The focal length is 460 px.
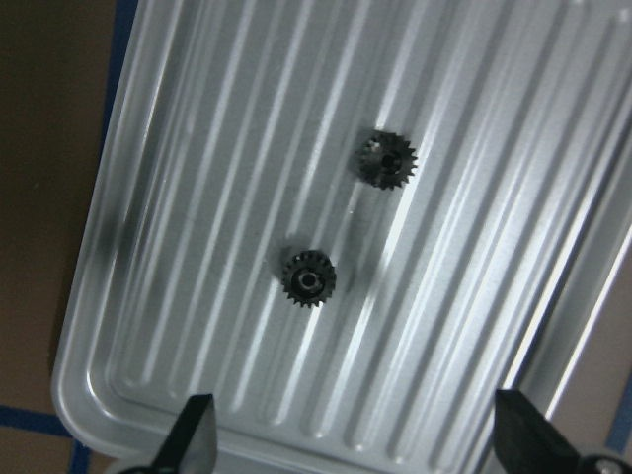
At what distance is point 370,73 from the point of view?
17.3 centimetres

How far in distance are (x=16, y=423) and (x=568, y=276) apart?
0.813 ft

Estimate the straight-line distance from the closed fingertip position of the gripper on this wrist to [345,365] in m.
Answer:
0.037

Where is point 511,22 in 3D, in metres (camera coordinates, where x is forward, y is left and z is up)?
(0.170, -0.071, 0.079)

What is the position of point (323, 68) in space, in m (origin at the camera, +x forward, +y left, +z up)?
(0.172, -0.001, 0.062)

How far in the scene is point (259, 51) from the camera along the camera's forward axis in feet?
0.560

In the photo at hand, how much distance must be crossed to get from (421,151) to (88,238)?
5.33 inches

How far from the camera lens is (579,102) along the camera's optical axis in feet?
0.577

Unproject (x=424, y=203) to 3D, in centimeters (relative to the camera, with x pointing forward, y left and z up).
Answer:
(18.3, -4.1, 1.2)

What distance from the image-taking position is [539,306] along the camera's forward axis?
0.630 ft

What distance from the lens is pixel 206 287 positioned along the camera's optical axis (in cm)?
18.8

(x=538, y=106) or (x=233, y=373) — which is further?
(x=233, y=373)

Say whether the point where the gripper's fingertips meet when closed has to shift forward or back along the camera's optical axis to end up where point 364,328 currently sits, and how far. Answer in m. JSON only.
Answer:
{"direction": "forward", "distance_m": 0.033}

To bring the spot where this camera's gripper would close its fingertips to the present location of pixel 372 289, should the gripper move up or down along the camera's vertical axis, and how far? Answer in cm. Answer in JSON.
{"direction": "up", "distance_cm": 3.7}

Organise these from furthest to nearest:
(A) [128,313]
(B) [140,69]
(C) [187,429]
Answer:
1. (A) [128,313]
2. (B) [140,69]
3. (C) [187,429]

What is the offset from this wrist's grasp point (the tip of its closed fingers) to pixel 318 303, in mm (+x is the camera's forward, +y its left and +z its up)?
(20, 12, 33)

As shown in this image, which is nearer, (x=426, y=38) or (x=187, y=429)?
(x=187, y=429)

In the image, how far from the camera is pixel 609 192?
183 millimetres

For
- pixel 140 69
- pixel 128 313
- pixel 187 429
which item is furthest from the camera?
pixel 128 313

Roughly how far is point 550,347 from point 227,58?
177 millimetres

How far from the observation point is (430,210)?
0.183 metres

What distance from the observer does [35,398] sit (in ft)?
0.652

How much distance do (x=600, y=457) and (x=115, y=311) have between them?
174 millimetres

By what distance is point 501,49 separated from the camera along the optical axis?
17.2cm

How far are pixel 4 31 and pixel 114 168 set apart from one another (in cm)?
6.5

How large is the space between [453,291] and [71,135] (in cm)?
16.5
